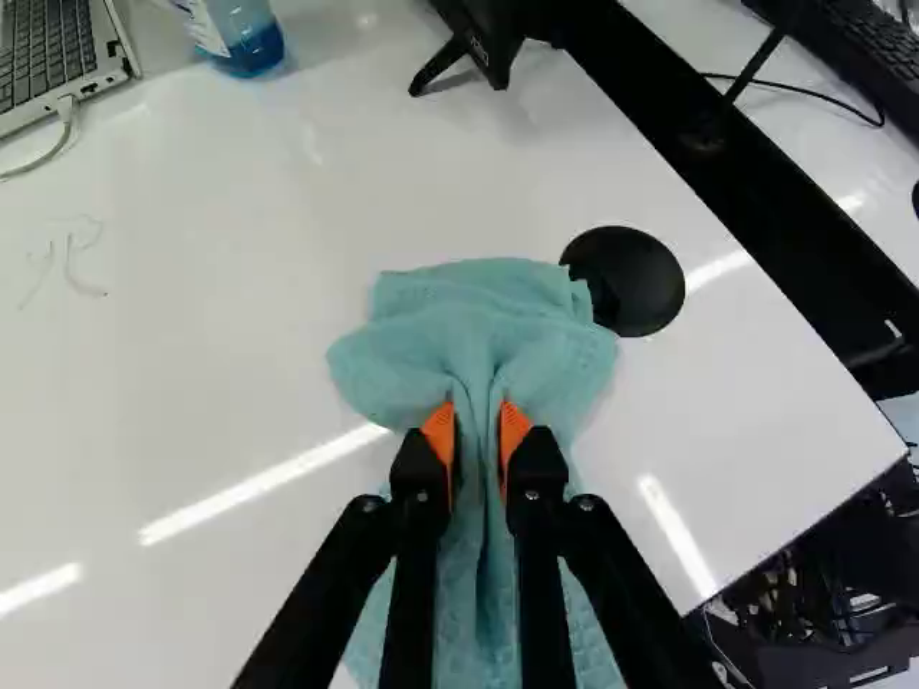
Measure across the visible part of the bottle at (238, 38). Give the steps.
Actual size ~ 7.3 cm
Edges: (193, 38), (282, 38)
Size in the image = 282 - 193 = 89 px
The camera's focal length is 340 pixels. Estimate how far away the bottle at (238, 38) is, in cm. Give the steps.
Depth = focal length * actual size / size in the image = 340 * 7.3 / 89 = 27.9 cm
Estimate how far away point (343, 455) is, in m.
0.210
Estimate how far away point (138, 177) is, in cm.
28.0
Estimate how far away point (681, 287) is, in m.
0.242
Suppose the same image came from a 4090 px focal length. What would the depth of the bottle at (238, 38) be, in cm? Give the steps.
Depth = focal length * actual size / size in the image = 4090 * 7.3 / 89 = 335.5 cm
